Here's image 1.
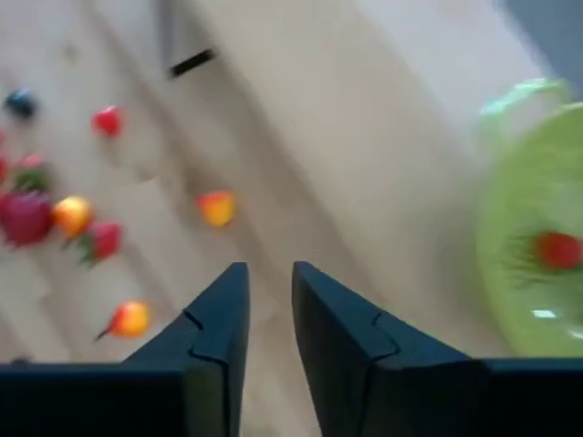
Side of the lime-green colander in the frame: right.
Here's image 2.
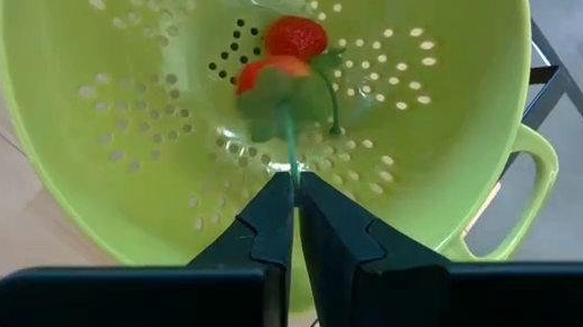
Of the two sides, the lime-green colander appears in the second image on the left.
